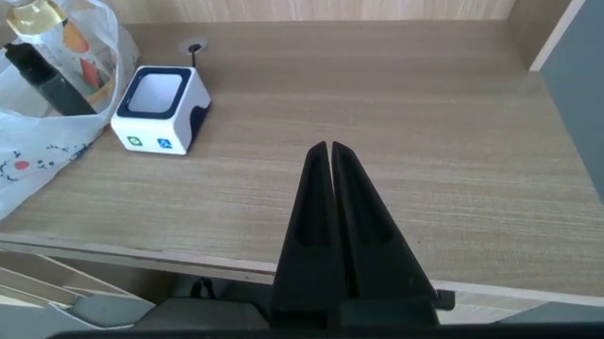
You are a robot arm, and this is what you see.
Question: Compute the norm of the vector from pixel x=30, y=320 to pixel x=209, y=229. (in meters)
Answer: 0.98 m

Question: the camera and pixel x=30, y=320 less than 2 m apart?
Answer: Yes

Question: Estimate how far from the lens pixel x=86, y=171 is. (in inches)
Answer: 16 in

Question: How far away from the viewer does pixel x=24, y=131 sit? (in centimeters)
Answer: 38 cm

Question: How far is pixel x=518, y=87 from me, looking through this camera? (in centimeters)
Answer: 47 cm

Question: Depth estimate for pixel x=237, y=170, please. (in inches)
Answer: 16 in

